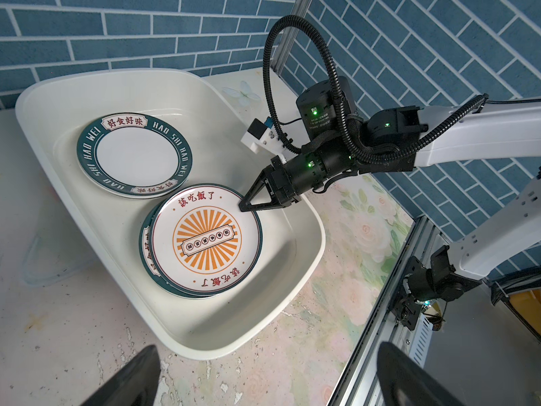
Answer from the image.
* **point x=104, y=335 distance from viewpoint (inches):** 11.4
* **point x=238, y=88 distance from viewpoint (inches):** 27.7
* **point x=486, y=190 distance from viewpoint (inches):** 25.7
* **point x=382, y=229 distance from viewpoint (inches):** 25.6
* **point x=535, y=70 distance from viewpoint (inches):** 20.8
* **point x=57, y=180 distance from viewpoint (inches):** 11.0
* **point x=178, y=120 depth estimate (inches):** 20.4
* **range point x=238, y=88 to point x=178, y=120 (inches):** 10.2
